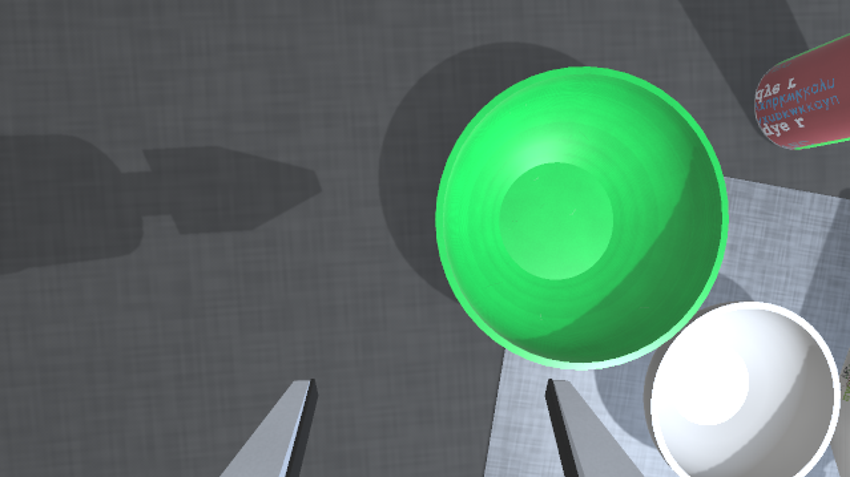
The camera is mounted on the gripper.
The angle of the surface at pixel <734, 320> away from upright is 51 degrees.
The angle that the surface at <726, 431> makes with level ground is 26 degrees.
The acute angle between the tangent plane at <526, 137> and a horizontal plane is 33 degrees.
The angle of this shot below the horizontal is 85 degrees.
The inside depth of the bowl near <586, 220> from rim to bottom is 1.5 inches.
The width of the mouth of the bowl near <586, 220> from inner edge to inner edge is 5.5 inches.
